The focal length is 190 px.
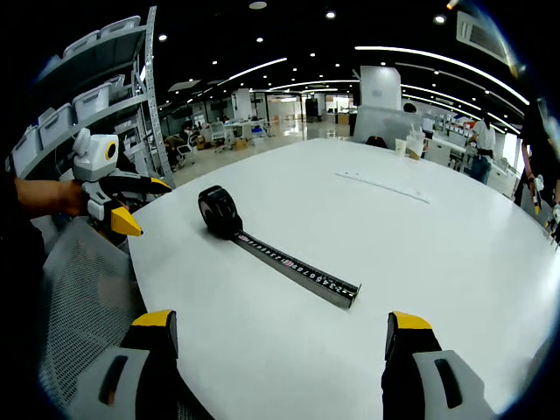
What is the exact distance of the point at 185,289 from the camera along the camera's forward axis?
0.233m

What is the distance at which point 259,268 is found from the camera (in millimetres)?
259

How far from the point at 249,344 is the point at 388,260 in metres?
0.219

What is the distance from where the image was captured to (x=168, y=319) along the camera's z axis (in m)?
0.083

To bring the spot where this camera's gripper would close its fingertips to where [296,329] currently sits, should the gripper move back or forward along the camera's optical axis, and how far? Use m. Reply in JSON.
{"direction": "forward", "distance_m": 0.052}

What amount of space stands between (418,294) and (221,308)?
25.7cm

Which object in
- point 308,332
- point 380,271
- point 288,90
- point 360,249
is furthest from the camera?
point 288,90

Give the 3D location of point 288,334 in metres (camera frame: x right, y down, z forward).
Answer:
(0.006, 0.121, 0.173)

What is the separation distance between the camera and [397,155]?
27.53 inches

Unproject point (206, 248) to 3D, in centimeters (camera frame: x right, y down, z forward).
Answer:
(-13.2, 4.6, 30.2)

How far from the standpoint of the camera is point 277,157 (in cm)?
71.5

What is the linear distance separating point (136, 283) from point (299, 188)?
1.376ft

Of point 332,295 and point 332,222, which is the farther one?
point 332,222

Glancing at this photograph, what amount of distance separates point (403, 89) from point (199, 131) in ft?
21.850

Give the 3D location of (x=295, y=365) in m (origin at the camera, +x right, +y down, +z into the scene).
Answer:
(0.012, 0.141, 0.143)

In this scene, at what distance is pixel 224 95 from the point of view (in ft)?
15.704

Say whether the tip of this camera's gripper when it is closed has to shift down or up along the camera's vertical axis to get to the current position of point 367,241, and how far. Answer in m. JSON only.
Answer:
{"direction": "up", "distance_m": 0.031}

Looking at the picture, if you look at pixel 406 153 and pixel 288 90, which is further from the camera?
pixel 288 90

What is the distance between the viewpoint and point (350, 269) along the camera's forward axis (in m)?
0.238

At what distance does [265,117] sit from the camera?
5014 millimetres

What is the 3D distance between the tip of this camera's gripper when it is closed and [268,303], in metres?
0.095

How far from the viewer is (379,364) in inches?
5.01

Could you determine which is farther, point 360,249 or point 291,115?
point 291,115

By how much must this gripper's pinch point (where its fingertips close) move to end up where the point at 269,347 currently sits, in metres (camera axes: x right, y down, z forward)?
(-0.018, 0.069, 0.036)

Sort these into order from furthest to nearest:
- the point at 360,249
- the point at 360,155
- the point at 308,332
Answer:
the point at 360,155 → the point at 360,249 → the point at 308,332

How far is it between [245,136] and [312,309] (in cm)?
497.4

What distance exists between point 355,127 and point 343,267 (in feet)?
3.832
